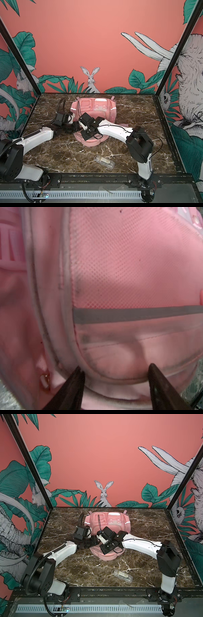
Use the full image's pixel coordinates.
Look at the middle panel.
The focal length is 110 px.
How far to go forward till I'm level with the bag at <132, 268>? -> 3.1 centimetres.
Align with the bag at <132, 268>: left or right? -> Right.
